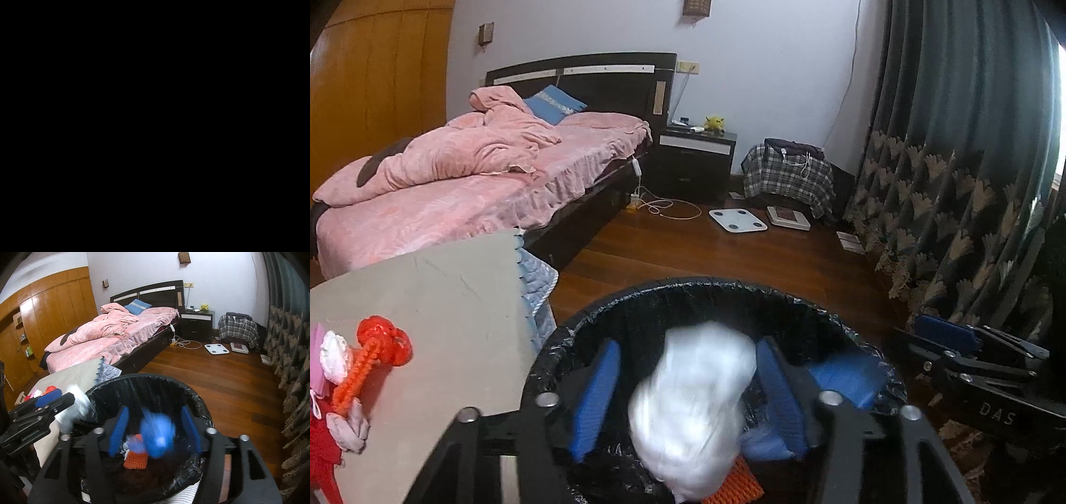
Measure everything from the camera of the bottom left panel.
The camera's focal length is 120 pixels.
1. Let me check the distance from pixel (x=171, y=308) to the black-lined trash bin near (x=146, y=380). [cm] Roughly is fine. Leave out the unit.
186
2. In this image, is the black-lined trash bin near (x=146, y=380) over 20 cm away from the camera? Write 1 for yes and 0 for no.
1
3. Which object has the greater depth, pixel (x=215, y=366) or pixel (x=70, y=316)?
pixel (x=70, y=316)
